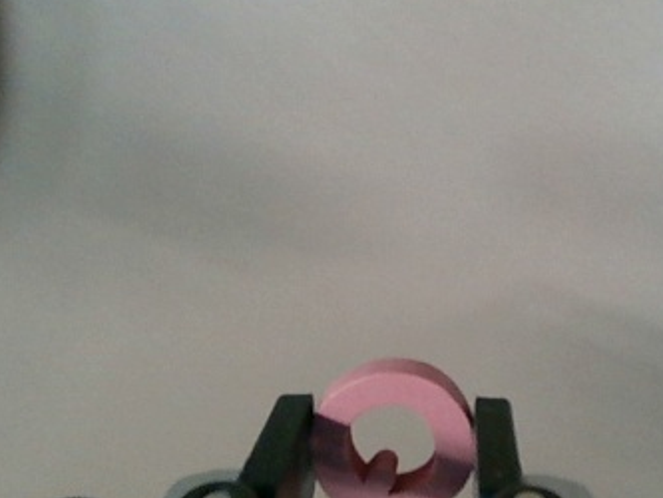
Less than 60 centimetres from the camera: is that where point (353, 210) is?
Yep
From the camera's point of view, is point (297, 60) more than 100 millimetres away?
Yep
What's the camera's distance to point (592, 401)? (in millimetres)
Approx. 298 millimetres
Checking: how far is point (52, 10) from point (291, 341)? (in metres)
Approx. 0.155 metres
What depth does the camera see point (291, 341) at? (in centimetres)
Approx. 31.6 centimetres
